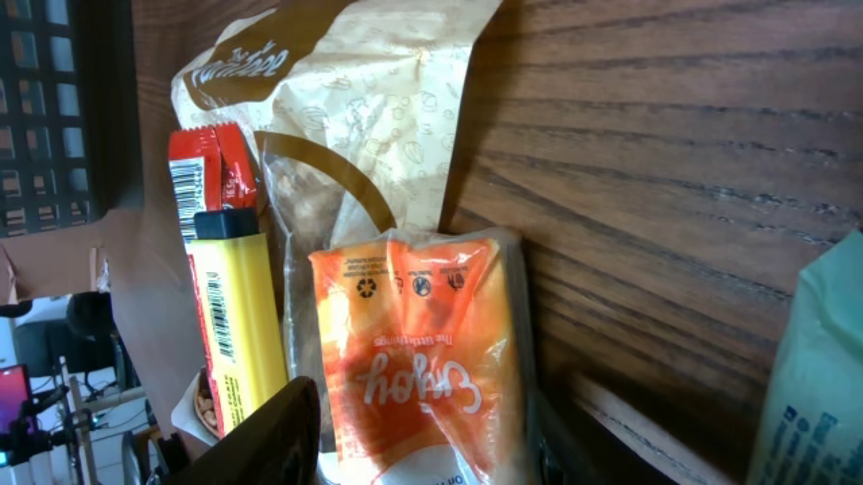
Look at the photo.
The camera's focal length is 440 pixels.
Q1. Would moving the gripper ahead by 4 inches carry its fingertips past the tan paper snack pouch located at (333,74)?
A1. yes

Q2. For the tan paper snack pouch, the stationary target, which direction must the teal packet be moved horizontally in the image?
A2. left

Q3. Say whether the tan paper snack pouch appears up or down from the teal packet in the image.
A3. up

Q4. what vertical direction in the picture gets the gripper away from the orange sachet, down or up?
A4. down

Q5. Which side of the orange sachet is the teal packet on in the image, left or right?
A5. right

